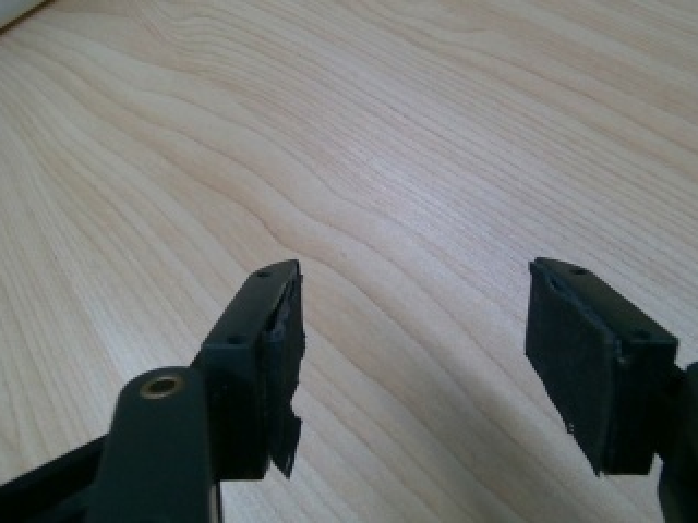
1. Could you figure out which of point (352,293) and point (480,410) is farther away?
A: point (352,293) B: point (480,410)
A
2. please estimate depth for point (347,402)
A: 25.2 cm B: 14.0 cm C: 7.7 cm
B
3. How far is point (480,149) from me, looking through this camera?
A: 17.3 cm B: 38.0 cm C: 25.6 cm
A
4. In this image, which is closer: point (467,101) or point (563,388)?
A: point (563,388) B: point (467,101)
A
